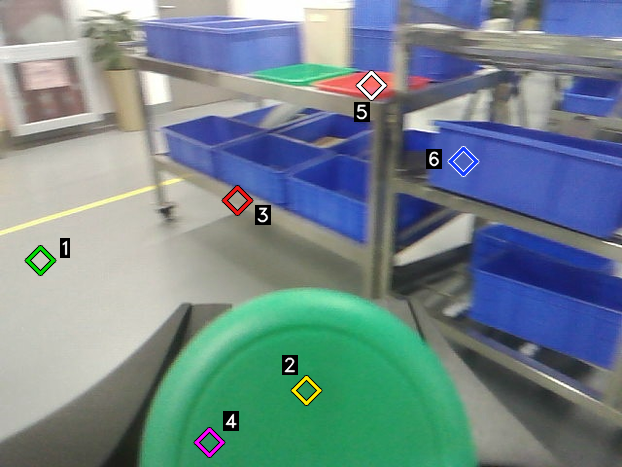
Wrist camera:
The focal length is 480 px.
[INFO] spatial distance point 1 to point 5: 5.9 ft.
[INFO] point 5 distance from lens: 4.7 ft.
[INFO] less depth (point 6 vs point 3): Point 6.
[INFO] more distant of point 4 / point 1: Point 1.
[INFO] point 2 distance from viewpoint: 0.2 ft.
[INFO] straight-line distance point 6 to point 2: 3.9 ft.
